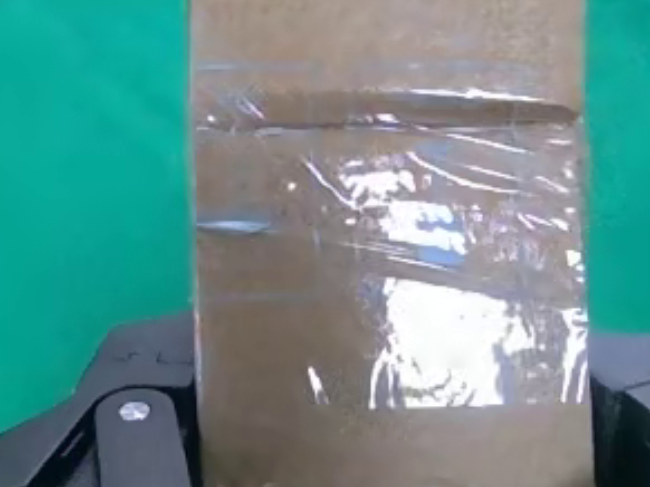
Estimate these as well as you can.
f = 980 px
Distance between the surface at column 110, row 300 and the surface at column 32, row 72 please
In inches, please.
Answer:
Approx. 5.3 inches
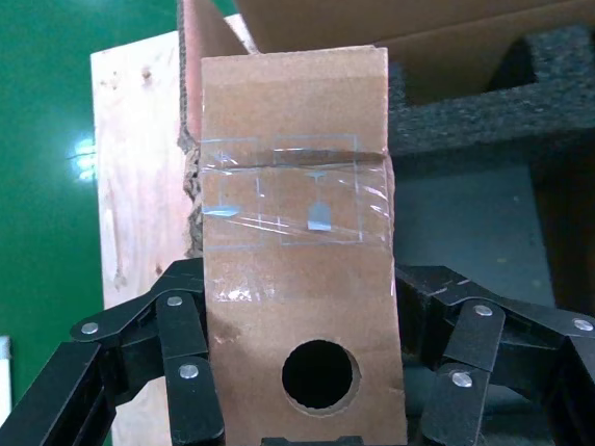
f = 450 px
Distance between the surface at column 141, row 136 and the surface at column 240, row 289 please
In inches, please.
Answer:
Approx. 14.5 inches
